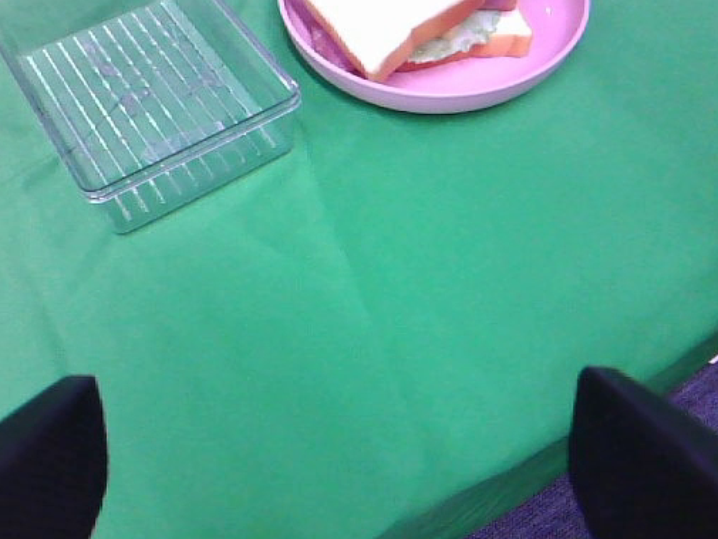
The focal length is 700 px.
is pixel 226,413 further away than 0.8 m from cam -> no
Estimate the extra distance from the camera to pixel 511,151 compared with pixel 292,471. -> Looks like 0.099 m.
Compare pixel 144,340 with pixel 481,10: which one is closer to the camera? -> Pretty sure it's pixel 144,340.
